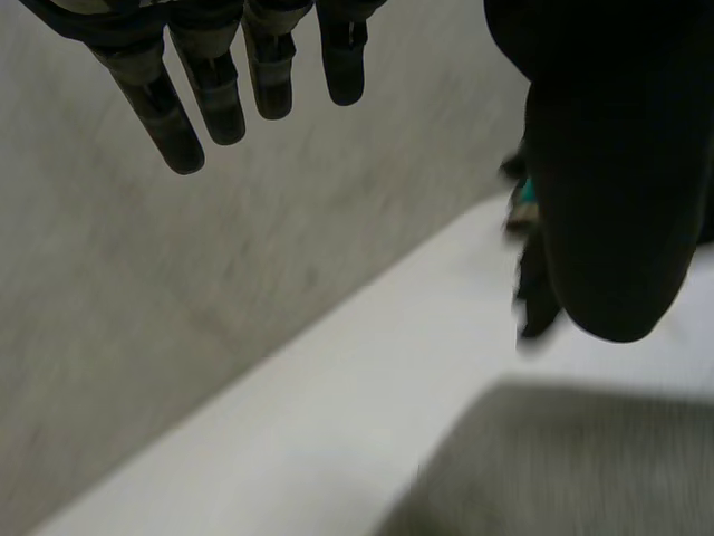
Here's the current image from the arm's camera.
the towel at (580, 470) vs the surface at (488, 217) farther:
the surface at (488, 217)
the surface at (117, 95) observed depth:
58 centimetres
range to the surface at (163, 408):
61 centimetres
camera depth of the surface at (87, 184):
56 centimetres
the towel at (580, 470)–the surface at (44, 70) distance:
70 centimetres
the surface at (513, 159) distance to camera:
62 centimetres
the surface at (177, 268) depth (from camera):
62 centimetres
the surface at (44, 70) camera distance:
54 centimetres
